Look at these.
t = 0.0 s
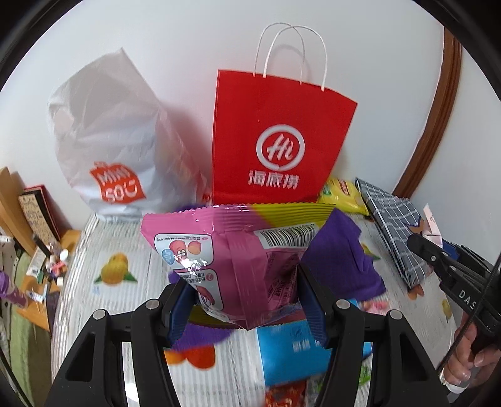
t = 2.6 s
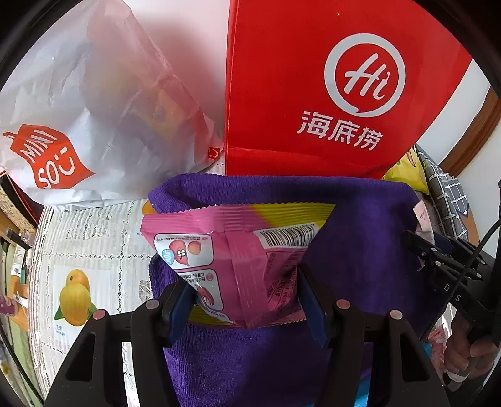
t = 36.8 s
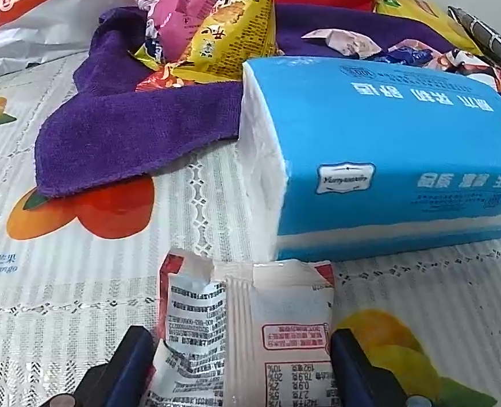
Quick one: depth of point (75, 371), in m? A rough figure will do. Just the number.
0.11
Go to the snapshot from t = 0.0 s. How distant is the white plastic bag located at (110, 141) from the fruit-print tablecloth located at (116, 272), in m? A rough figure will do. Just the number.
0.21
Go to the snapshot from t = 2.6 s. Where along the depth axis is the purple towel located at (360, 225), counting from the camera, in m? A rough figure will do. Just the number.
0.21
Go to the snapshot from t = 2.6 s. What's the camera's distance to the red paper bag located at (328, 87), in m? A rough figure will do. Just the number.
0.12
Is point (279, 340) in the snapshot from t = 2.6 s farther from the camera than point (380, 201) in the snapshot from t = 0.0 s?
No
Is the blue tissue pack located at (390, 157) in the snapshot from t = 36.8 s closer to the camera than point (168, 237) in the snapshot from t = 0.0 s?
No
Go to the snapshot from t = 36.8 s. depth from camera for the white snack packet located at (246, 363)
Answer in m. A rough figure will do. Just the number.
0.10
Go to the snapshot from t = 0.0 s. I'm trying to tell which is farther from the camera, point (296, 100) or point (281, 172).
point (281, 172)
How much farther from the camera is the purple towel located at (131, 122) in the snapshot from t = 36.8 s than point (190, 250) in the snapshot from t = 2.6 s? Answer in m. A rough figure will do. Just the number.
0.09
